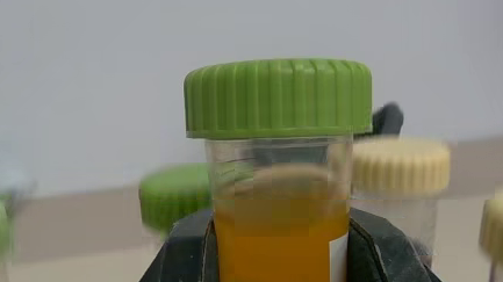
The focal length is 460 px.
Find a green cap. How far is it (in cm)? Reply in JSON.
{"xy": [270, 99], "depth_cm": 7.2}
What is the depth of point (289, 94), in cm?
7.1
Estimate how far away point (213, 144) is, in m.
0.08
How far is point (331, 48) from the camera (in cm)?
56.8
